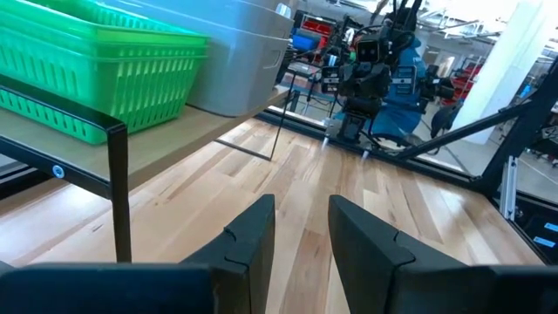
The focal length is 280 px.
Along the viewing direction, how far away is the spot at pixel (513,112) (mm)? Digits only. 631
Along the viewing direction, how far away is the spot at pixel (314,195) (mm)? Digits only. 489
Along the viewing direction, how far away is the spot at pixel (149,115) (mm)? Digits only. 199
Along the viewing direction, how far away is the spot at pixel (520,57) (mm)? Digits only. 3430
